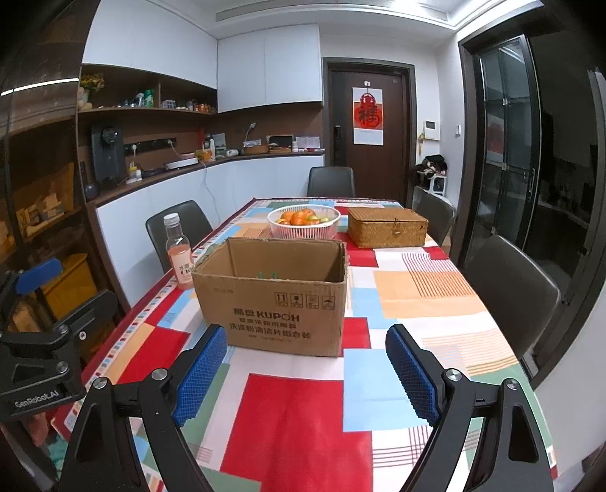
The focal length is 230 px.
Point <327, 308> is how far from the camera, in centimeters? 30.7 cm
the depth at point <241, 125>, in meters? 2.095 m
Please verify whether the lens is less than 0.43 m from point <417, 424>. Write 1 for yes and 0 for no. 1
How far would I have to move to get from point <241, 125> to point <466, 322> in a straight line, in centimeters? 252.3 cm
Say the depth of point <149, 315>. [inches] 17.5 in
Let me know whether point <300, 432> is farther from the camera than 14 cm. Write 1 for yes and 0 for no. 1
